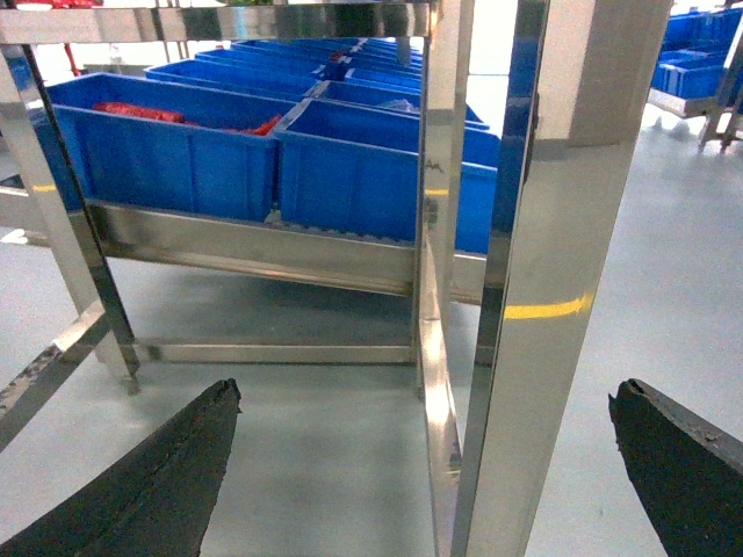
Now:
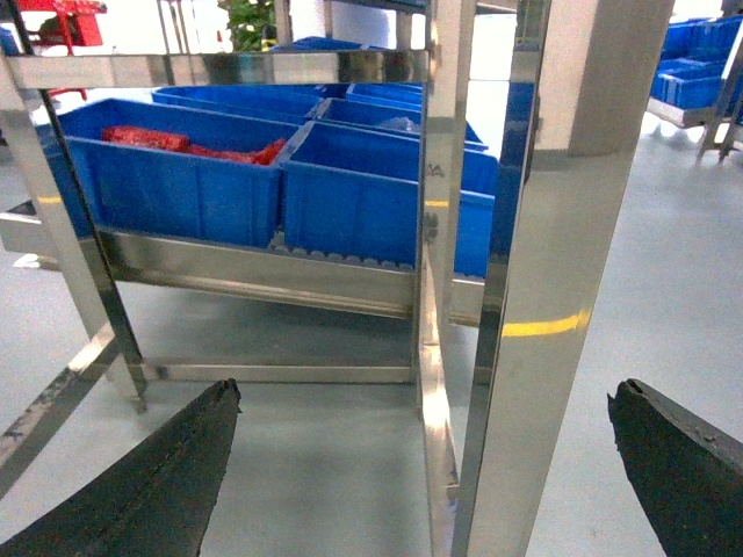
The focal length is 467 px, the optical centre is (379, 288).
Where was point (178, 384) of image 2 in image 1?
[172, 365]
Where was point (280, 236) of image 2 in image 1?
[276, 213]
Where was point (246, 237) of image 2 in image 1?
[242, 212]
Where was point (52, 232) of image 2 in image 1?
[40, 206]
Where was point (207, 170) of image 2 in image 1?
[201, 140]
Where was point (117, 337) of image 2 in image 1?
[108, 315]
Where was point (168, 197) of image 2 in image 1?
[161, 170]
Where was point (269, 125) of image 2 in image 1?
[266, 103]
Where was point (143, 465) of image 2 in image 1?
on the gripper
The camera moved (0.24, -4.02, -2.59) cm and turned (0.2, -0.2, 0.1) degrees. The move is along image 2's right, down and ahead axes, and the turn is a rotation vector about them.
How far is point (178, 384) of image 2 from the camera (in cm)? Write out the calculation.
Match in image 1: (172, 365)
Lens distortion: small
With the camera's turn undone = (172, 365) rotated by (-0.2, 0.2, -0.1) degrees = (174, 367)
Parallax in y = 367 − 384 = -17 px
Pixels from centre = 367 − 288 = 79 px
Depth = (focal length × move down − pixels from centre × move ahead) / parallax = (467 × (-4.02) − 79 × (-2.59)) / (-17) = (-1877.34 − (-204.61)) / (-17) = -1672.73 / (-17) = 98.4 cm
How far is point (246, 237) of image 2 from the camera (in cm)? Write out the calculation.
Match in image 1: (242, 212)
Lens distortion: small
With the camera's turn undone = (242, 212) rotated by (-0.2, 0.2, -0.1) degrees = (244, 214)
Parallax in y = 214 − 237 = -23 px
Pixels from centre = 214 − 288 = -74 px
Depth = (focal length × move down − pixels from centre × move ahead) / parallax = (467 × (-4.02) − (-74) × (-2.59)) / (-23) = (-1877.34 − 191.66) / (-23) = -2069 / (-23) = 90.0 cm
